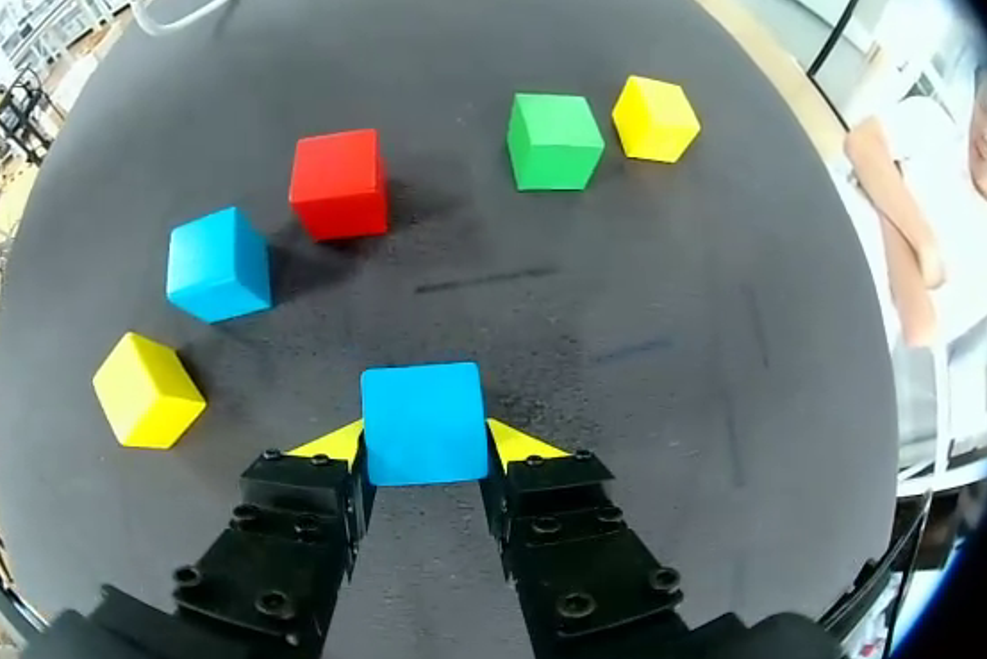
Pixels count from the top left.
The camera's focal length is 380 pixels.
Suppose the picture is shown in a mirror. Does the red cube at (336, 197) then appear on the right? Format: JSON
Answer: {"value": "yes"}
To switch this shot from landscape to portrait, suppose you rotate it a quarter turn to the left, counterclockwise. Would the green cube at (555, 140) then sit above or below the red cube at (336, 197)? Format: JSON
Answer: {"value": "above"}
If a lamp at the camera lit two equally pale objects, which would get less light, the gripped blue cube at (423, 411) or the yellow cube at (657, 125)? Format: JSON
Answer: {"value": "the yellow cube"}
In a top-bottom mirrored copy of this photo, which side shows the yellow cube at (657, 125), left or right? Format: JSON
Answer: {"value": "right"}
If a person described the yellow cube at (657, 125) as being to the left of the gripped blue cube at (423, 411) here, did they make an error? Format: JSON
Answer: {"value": "yes"}
